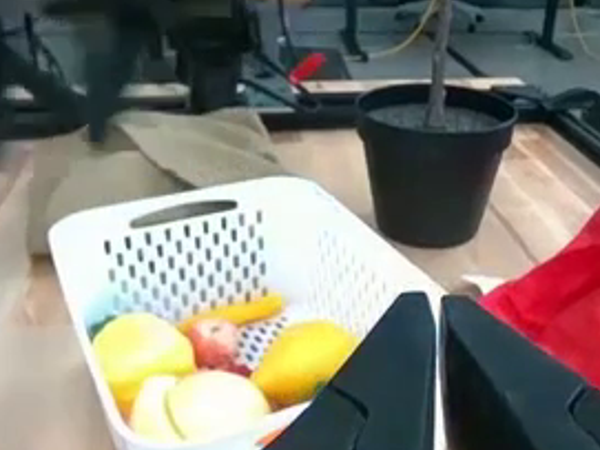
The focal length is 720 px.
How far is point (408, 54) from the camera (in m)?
4.44
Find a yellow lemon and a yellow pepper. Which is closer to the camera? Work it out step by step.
Yellow lemon: at (145, 349), depth ≈ 35.2 cm
Yellow pepper: at (262, 307), depth ≈ 44.8 cm
Comparison: 35.2 < 44.8
Answer: yellow lemon
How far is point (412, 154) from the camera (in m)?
0.51
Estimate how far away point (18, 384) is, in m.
0.39
